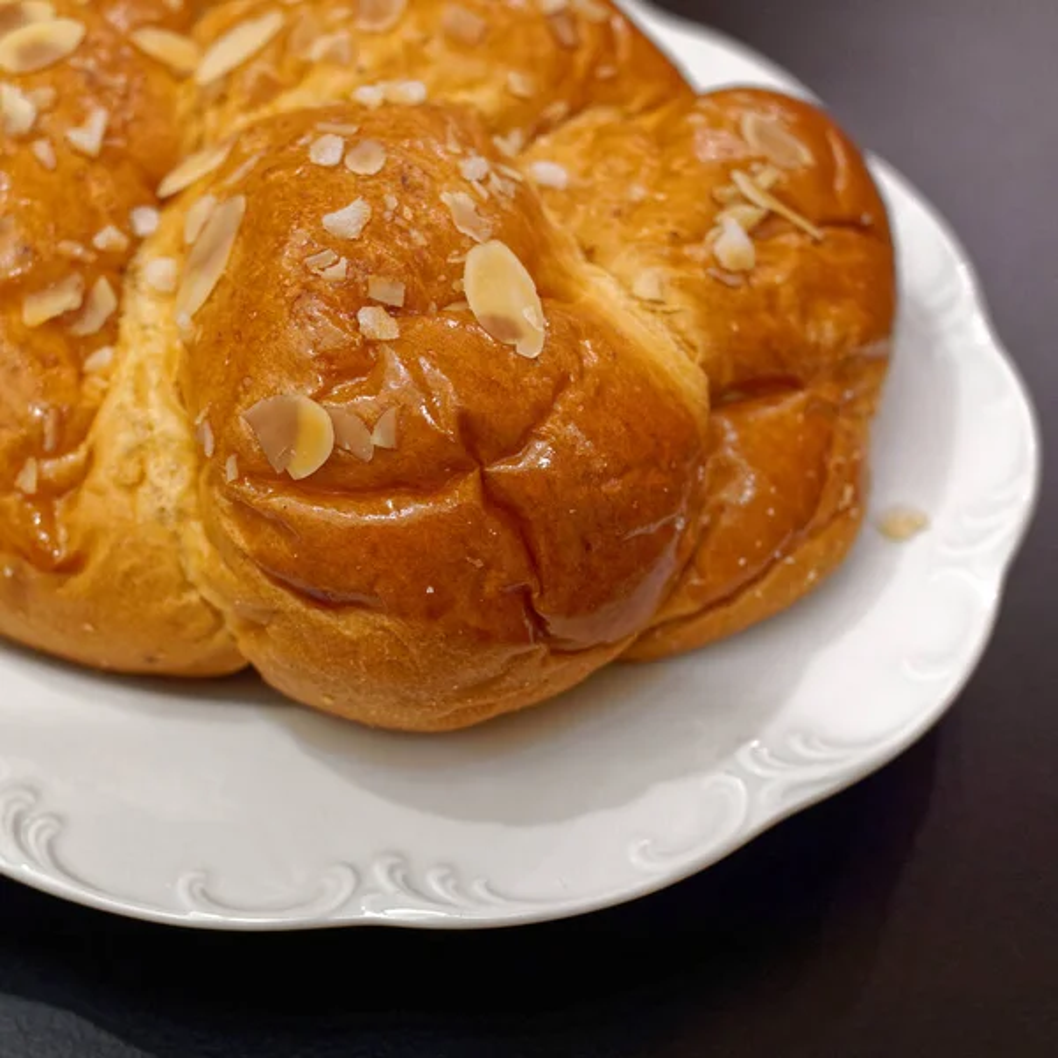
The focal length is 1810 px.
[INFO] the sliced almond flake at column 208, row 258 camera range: 246 millimetres
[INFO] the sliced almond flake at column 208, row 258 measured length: 19 millimetres
